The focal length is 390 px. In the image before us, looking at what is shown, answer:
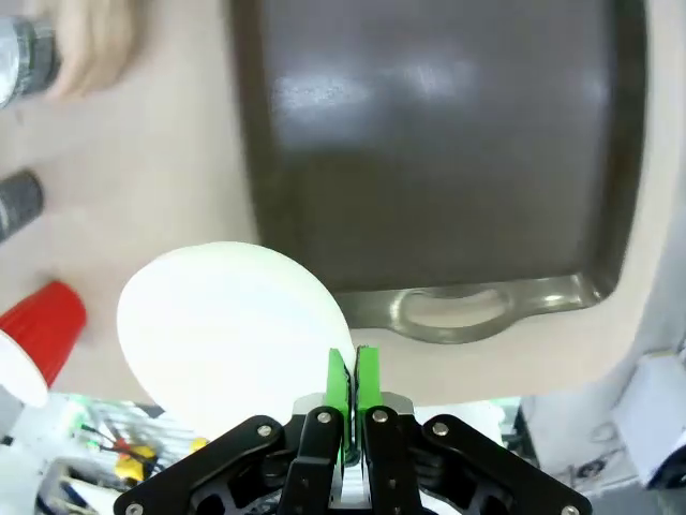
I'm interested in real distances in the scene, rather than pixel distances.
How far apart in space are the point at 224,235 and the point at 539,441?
221.4 centimetres

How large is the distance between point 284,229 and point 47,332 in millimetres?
250

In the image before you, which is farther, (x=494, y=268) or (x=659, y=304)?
(x=659, y=304)

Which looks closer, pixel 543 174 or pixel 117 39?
pixel 117 39

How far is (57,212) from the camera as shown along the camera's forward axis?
0.296 m

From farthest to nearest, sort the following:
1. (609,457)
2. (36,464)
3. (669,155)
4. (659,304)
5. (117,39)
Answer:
1. (609,457)
2. (659,304)
3. (36,464)
4. (669,155)
5. (117,39)

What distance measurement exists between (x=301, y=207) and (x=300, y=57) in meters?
0.107

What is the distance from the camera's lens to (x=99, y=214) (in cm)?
29.4

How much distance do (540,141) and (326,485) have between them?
259mm

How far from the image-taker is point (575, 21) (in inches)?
7.59

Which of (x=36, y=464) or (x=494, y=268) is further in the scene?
(x=36, y=464)

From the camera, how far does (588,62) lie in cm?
20.6

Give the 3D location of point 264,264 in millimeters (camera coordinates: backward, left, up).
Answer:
(-141, 29, 0)

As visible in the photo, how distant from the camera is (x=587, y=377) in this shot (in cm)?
35.8

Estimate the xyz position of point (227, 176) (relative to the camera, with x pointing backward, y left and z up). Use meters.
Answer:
(-0.274, 0.086, 0.066)

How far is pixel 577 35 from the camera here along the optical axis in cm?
19.8

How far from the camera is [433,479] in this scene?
95 mm

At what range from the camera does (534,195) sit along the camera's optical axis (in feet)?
0.865

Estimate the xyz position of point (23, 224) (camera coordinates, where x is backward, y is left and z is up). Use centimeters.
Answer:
(-26.6, 29.4, 3.7)

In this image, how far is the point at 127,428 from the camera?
27.26 inches

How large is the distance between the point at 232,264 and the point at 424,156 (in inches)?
6.57

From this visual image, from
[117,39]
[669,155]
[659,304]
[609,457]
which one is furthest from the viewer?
[609,457]

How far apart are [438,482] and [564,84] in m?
0.256
